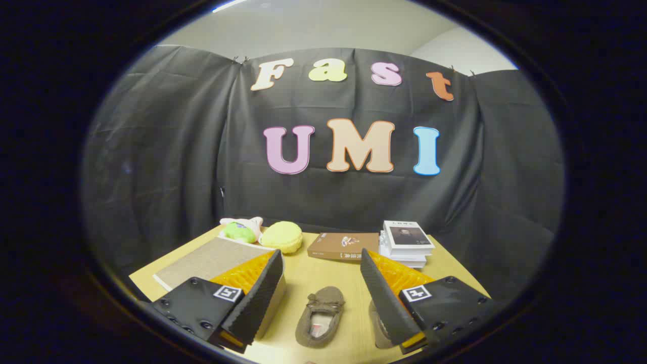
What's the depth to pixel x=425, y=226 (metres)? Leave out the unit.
0.851
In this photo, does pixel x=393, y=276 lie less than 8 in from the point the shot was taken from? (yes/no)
Yes.
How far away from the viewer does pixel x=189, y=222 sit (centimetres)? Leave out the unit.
75.4
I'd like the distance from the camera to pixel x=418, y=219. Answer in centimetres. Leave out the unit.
84.6
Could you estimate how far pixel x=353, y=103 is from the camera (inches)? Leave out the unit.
30.5
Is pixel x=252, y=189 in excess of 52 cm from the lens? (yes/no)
Yes.
